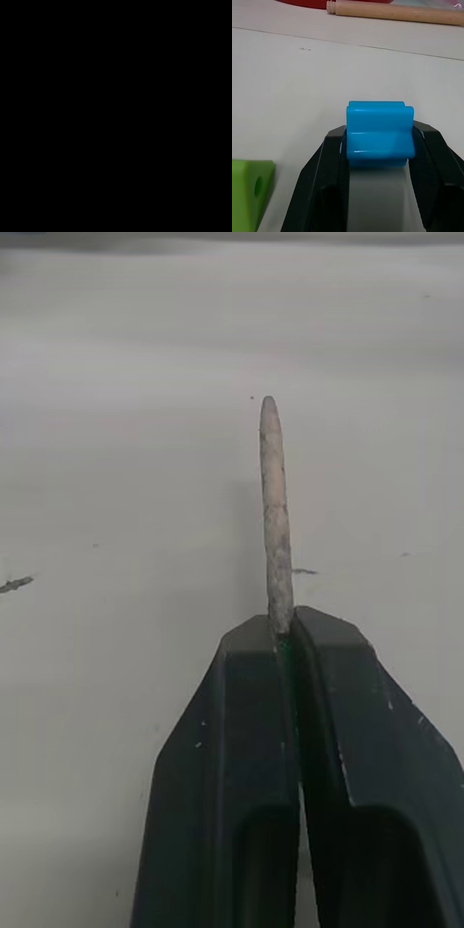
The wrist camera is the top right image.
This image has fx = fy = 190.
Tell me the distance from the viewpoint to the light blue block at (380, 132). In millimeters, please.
84 mm
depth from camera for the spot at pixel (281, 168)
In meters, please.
0.101 m
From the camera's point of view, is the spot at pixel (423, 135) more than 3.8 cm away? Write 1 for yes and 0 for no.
1
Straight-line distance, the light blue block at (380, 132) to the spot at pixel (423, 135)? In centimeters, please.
1.9 cm
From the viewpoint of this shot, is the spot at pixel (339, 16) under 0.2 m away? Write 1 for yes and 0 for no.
0
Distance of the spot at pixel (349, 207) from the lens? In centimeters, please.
9.0 cm
